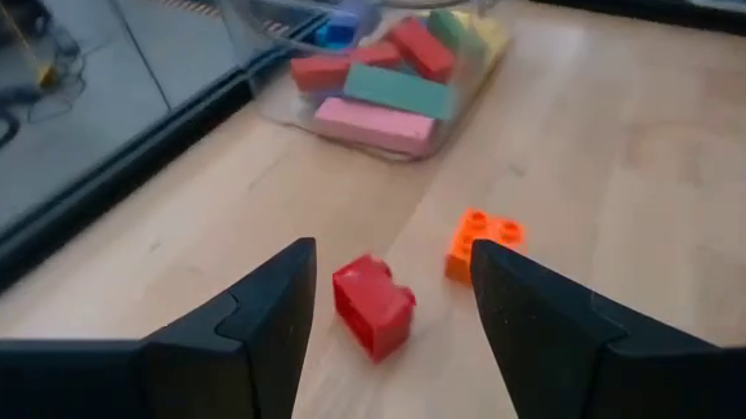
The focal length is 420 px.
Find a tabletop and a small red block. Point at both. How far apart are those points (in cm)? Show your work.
Tabletop: pixel (637, 148), depth ≈ 27.3 cm
Small red block: pixel (373, 306), depth ≈ 16.7 cm
Gap in the image plane ≈ 19.3 cm
Depth gap = 27.3 − 16.7 = 10.6 cm
Distance = √(gap in the image plane² + depth gap²) = √(19.3² + 10.6²) = 22.0 cm
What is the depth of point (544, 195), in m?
0.25
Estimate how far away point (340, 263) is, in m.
0.22
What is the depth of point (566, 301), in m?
0.07
